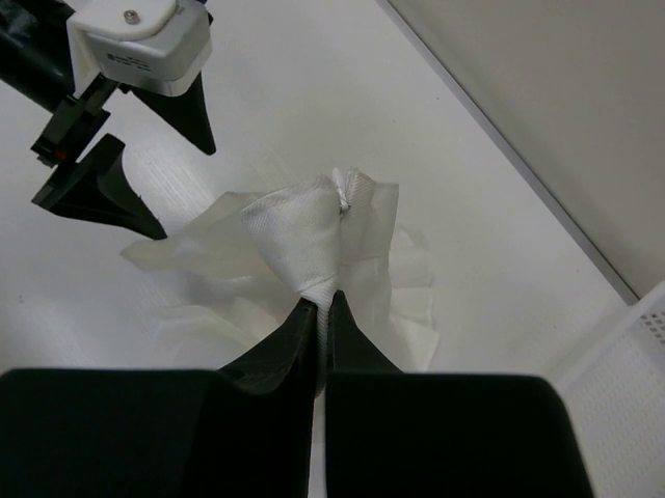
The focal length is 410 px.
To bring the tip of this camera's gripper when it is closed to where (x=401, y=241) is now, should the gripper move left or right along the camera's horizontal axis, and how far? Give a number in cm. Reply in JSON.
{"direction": "right", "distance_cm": 8.5}

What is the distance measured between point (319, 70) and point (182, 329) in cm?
39.4

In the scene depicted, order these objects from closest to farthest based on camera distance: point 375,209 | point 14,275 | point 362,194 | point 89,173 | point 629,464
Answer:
point 362,194 < point 375,209 < point 89,173 < point 14,275 < point 629,464

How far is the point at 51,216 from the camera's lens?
1.591 ft

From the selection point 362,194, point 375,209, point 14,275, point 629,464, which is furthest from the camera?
point 629,464

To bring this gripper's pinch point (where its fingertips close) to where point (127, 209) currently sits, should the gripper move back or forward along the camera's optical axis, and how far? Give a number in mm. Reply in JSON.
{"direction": "forward", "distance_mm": 111}

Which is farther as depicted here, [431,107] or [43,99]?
[431,107]

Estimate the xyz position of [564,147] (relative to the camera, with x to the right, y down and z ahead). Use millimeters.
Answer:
(294, -130, 534)

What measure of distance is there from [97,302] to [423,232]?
414 millimetres

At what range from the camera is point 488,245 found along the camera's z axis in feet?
1.854

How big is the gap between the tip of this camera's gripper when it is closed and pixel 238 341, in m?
0.371

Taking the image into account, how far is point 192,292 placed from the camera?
0.494 meters

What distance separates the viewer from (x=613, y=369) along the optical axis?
1.811 feet

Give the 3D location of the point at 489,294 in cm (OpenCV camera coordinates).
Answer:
(20.1, 6.5, 55.2)

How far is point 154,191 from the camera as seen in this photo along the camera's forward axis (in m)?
0.509

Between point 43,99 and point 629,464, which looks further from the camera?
point 629,464

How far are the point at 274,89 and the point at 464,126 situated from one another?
0.277 m

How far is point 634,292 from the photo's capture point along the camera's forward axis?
1.938ft

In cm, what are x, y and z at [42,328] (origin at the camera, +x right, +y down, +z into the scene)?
(-34.3, 9.4, 46.2)

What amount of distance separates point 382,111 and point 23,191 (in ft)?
1.538

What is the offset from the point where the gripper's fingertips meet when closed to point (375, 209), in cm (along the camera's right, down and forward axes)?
(2.0, -3.5, 2.7)

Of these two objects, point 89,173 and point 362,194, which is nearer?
point 362,194

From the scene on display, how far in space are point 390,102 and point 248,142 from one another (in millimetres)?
209

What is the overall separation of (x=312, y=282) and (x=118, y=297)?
17.01 inches

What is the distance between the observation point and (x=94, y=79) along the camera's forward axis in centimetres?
20.5

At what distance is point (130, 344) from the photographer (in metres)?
0.473

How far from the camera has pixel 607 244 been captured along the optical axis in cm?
57.9
